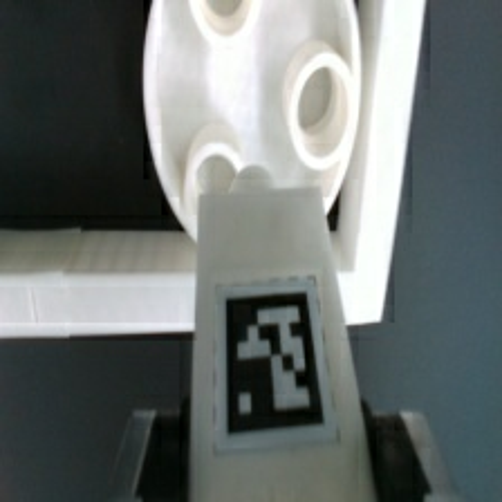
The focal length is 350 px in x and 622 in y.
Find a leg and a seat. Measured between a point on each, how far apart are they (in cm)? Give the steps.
Leg: at (341, 110), depth ≈ 18.1 cm
Seat: at (243, 90), depth ≈ 18.6 cm
Difference in the image plane ≈ 5.1 cm
Depth difference = 18.6 - 18.1 = 0.5 cm
Straight-line distance = sqrt(difference in the image plane^2 + depth difference^2) = sqrt(5.1^2 + 0.5^2) = 5.1 cm
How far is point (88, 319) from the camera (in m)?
0.18
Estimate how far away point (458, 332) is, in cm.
25.1
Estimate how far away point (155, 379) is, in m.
0.23
